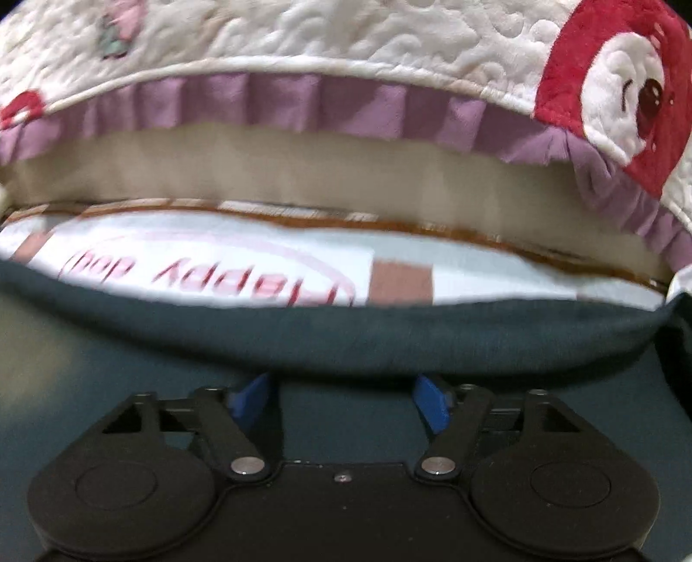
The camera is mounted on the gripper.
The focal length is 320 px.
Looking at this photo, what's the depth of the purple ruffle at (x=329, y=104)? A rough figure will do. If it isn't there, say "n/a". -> The camera is 20 cm from the purple ruffle at (x=329, y=104).
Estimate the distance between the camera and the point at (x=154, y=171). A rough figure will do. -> Its depth is about 26 cm.
